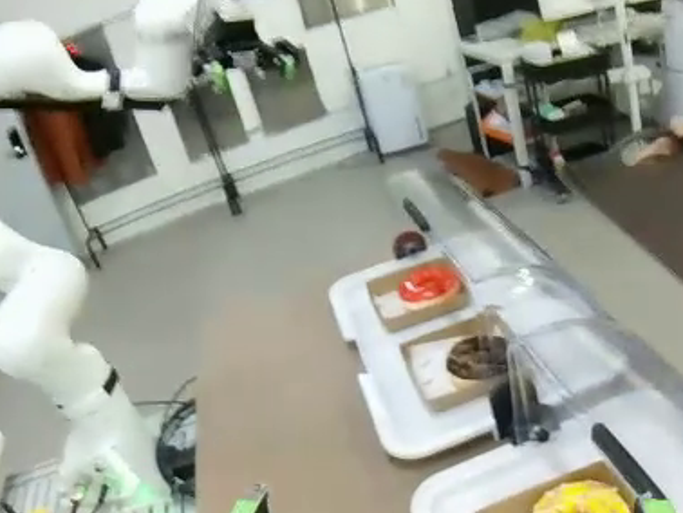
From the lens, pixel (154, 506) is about 98.6 cm away.
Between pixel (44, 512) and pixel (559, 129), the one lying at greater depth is pixel (559, 129).
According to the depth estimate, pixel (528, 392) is 61.0 cm from the camera.
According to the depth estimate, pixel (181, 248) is 399.7 cm from the camera.
